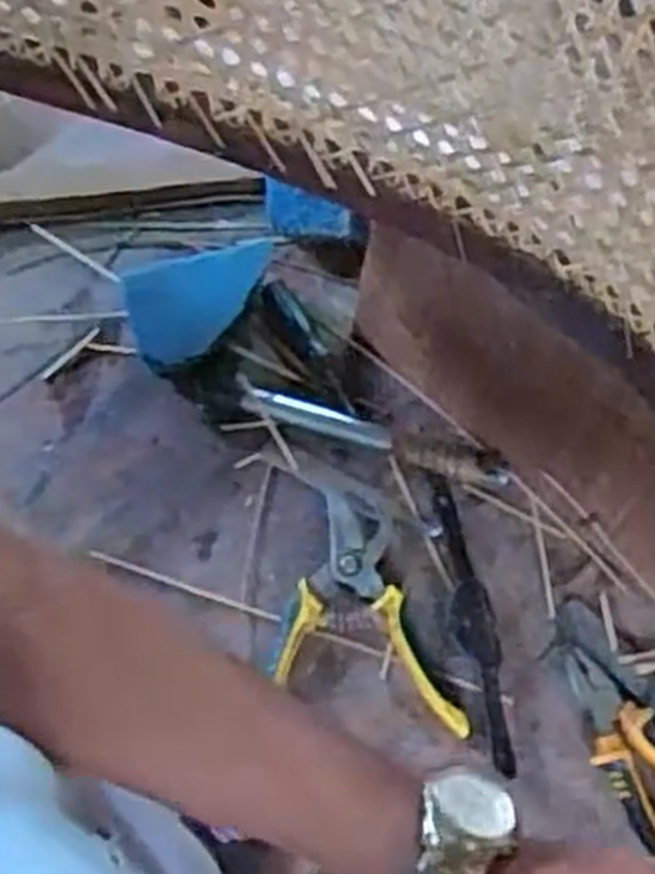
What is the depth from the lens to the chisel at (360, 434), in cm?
79.4
